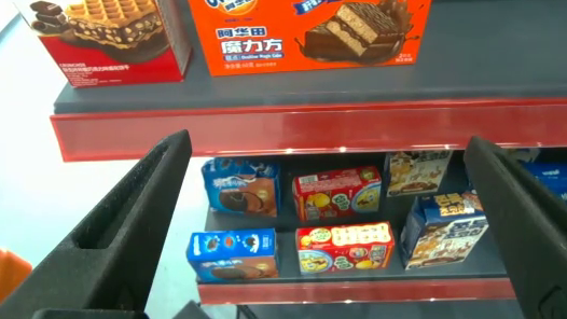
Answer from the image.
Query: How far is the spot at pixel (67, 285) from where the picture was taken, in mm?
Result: It's about 74 mm away.
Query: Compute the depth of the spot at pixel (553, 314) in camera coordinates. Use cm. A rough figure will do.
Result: Approximately 8 cm.
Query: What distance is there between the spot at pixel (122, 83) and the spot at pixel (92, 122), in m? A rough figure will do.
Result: Just about 0.04 m.
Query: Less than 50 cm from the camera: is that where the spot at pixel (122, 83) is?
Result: yes
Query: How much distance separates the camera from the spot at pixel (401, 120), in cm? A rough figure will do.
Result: It's 26 cm away.
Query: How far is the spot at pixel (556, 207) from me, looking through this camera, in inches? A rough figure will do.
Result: 3 in from the camera.
